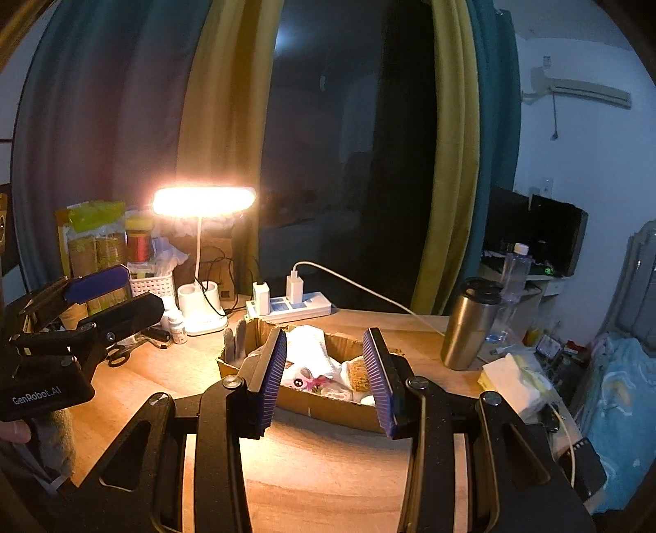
more distant of the spot at column 160, row 139 / the spot at column 146, row 260 = The spot at column 160, row 139.
estimated depth of the spot at column 224, row 355 = 0.343 m.
the spot at column 277, row 350 camera range = 0.104 m.
